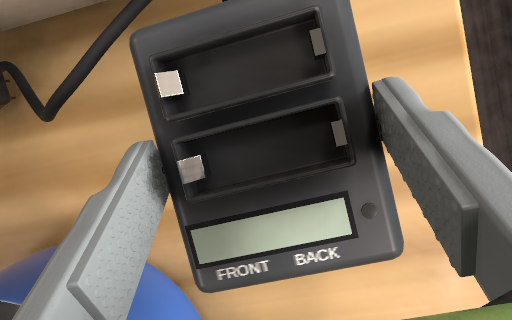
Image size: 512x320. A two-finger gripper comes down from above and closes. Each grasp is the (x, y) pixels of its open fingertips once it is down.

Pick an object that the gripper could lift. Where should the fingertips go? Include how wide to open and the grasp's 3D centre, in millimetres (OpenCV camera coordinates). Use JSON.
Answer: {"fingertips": [[136, 101], [357, 25]], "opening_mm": 82, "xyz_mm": [-5, -33, 127]}

